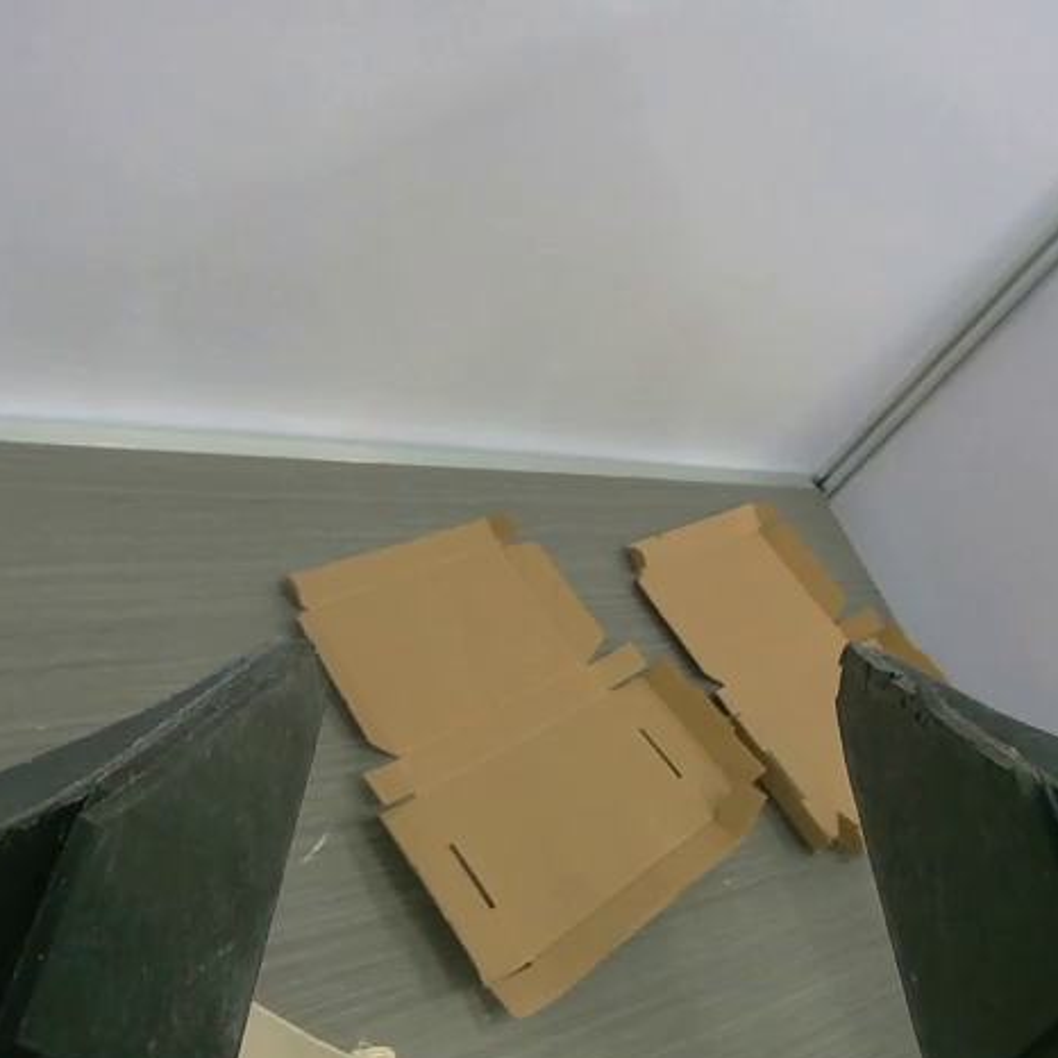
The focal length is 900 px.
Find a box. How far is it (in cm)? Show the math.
Pixel: (566, 784)
Endpoints: (379, 549), (653, 915)
Span in the image = sqrt((653 - 379)^2 + (915 - 549)^2) = 457 px
Real span: about 34.7 cm
Depth = focal length * real span / span in the image = 900 * 34.7 / 457 = 68.3 cm
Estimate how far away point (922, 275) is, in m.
0.878
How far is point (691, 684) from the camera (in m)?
0.762
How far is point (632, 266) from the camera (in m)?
0.737
